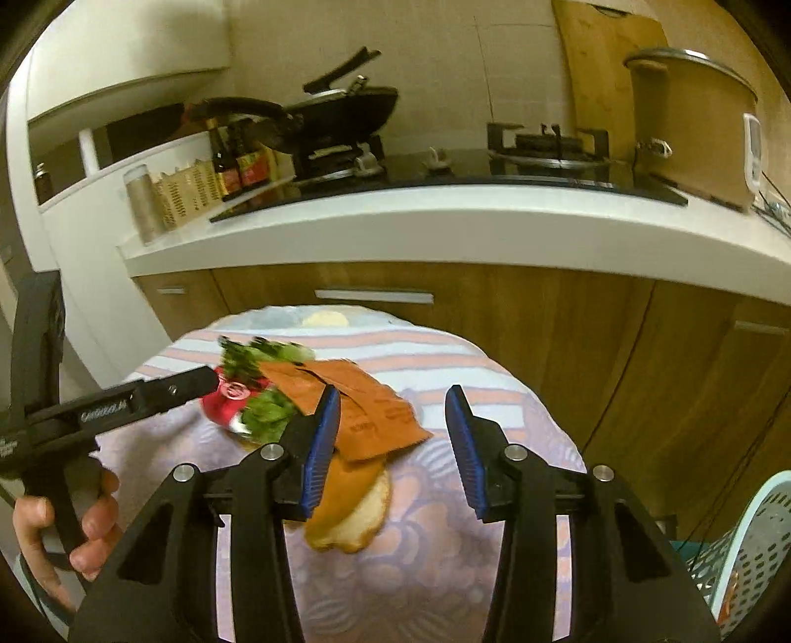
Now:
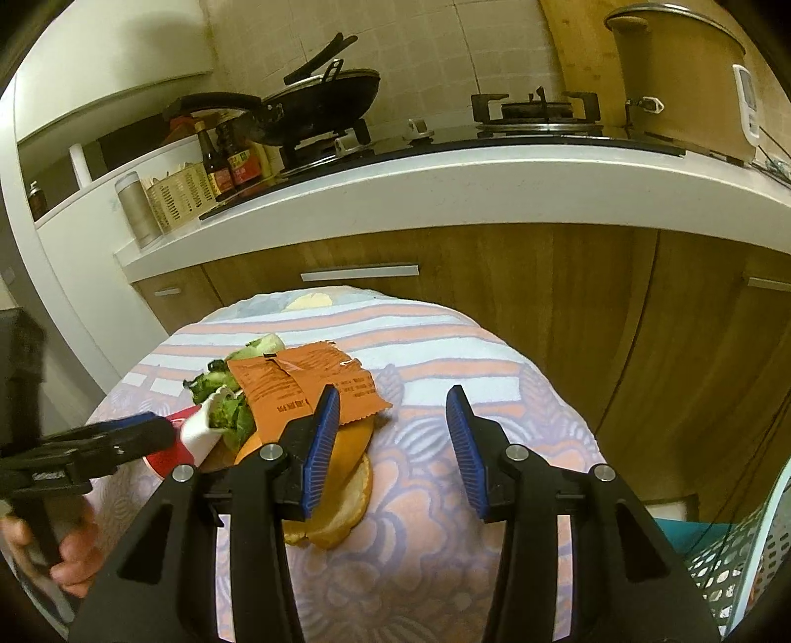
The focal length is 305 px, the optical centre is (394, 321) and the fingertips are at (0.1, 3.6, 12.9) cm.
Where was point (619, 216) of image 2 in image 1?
[621, 266]
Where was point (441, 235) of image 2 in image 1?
[457, 269]
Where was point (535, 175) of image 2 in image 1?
[551, 224]
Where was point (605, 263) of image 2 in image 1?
[604, 304]
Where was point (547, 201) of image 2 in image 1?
[558, 248]
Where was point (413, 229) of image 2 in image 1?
[431, 262]
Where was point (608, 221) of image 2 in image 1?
[611, 270]
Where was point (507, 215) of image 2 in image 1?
[521, 258]
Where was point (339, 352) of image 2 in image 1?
[366, 376]
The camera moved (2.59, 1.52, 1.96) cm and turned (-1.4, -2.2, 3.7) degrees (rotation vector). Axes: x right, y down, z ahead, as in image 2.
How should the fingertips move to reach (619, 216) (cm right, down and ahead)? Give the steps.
Same point in image 1: (621, 266)
Lens distortion: too large to triangulate
Depth by eye ≈ 18.0 cm
Right of the camera ≈ 17.5 cm
Down from the camera ≈ -8.2 cm
From the fingertips = (right, down, depth) - fingertips = (17.5, -8.2, 18.0) - (0.1, 3.6, 12.9) = (17.4, -11.8, 5.1) cm
If I closed now, would that point be between the fingertips? no
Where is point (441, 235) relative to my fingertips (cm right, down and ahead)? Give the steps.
Same point in image 1: (457, 269)
Lens distortion: small
With the camera's turn undone = (457, 269) rotated by (1.4, 2.2, -3.7) degrees = (466, 256)
Disparity in x = 466 - 441 = 25 px
Pixels from centre = 466 - 394 = 72 px
Depth = (focal length × move right - pixels from centre × move ahead) / disparity = (305 × 2.59 - 72 × 1.96) / 25 = (789.95 - 141.12) / 25 = 648.83 / 25 = 26.0 cm
Right of the camera ≈ 4.1 cm
Down from the camera ≈ -7.7 cm
From the fingertips = (right, down, depth) - fingertips = (4.1, -7.7, 26.0) - (0.1, 3.6, 12.9) = (4.0, -11.3, 13.1) cm
If I closed now, would that point be between the fingertips? no
